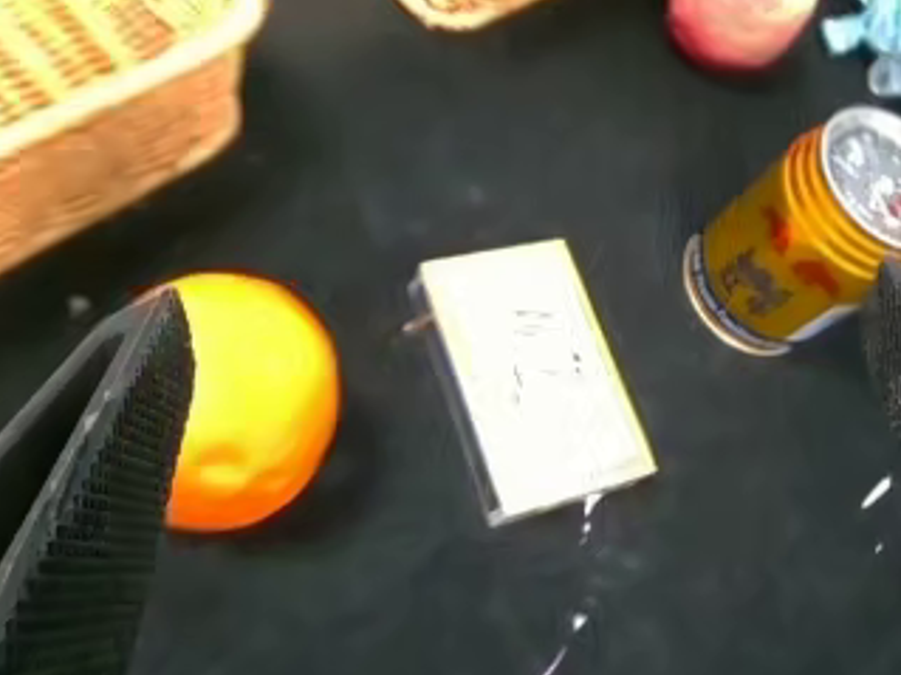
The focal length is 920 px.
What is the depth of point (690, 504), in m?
0.349
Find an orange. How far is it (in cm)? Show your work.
Position in the image: (266, 365)
Opposite edges: (252, 522), (258, 280)
Apparent span = √((258 - 252)² + (522 - 280)²) = 242 px
Physical span ≈ 7.0 cm
Depth = focal length × physical span / apparent span = 920 × 7.0 / 242 = 26.6 cm
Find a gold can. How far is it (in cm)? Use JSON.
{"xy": [851, 204], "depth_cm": 31.9}
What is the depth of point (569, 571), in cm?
32.2
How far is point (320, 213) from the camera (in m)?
0.349
